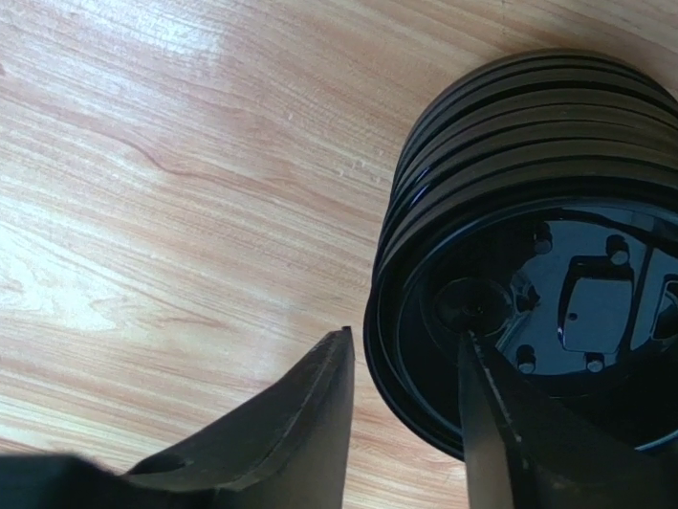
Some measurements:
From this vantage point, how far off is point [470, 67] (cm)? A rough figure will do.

Its depth is about 18 cm.

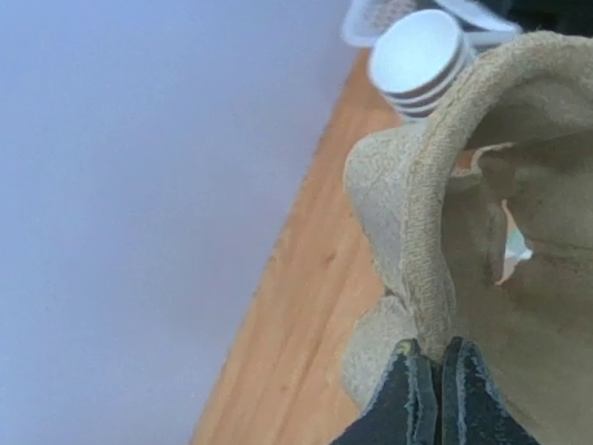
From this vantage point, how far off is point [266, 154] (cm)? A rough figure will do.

Its depth is about 98 cm.

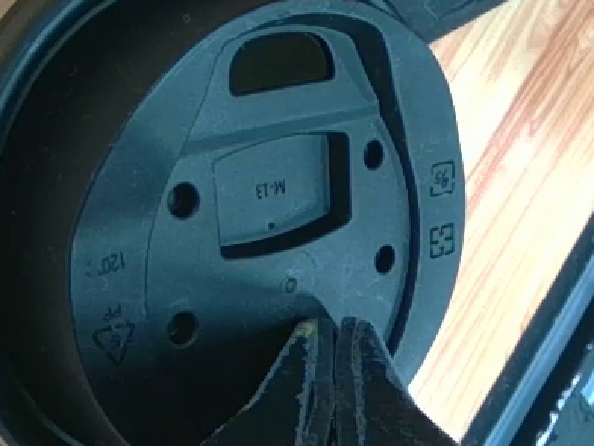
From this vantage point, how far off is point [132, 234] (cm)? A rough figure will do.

Its depth is about 12 cm.

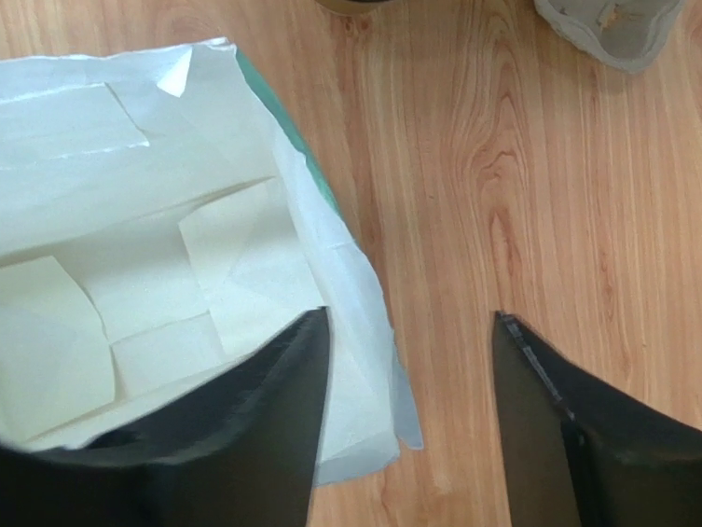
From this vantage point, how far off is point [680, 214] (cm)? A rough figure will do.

Its depth is about 44 cm.

